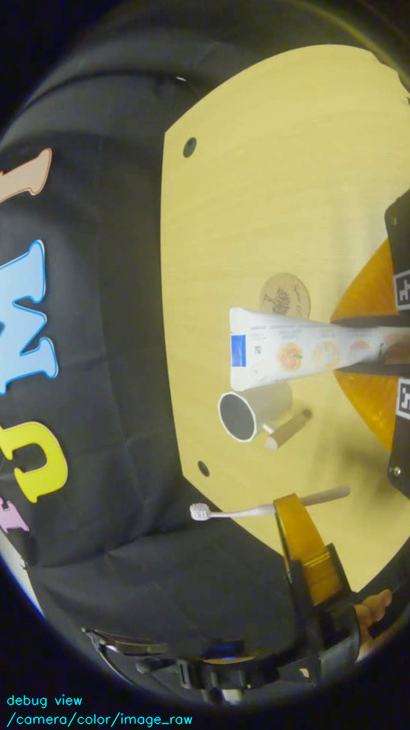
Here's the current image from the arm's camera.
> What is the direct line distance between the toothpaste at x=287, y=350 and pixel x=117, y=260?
62.0 cm
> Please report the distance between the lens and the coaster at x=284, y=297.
29.7 cm
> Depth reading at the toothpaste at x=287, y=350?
10.0 cm
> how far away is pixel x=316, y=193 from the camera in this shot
21.1 cm
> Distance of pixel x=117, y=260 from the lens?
56.2 cm
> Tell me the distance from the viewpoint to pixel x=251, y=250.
33.4 cm
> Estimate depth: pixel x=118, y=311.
61.6 cm
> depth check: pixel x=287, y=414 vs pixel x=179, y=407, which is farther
pixel x=179, y=407
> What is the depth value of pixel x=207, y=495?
71.2 cm
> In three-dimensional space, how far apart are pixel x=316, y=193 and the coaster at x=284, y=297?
15.3 cm
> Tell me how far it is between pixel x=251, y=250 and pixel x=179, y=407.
51.5 cm
